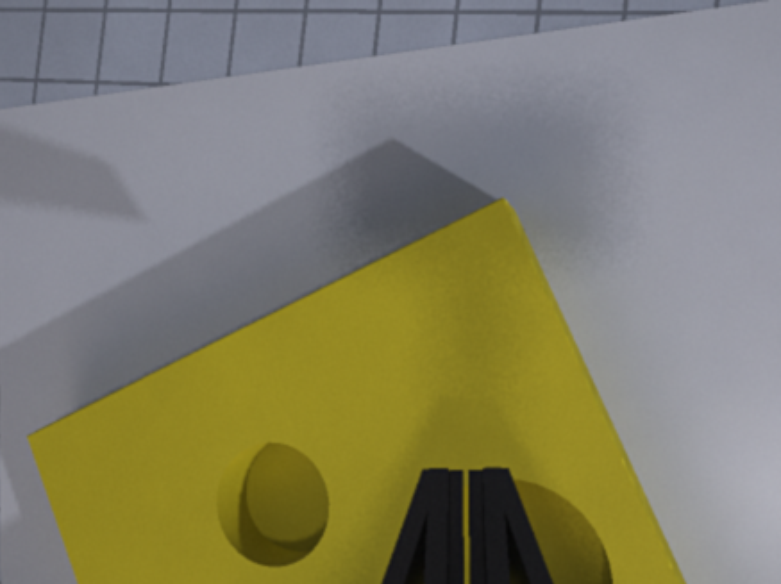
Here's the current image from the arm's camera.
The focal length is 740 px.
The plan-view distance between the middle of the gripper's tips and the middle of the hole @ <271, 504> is 6.1 cm.
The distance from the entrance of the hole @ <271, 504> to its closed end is 1.5 cm.
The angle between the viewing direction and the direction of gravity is 20 degrees.
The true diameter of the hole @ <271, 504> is 3.1 cm.
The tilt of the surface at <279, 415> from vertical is 90 degrees.
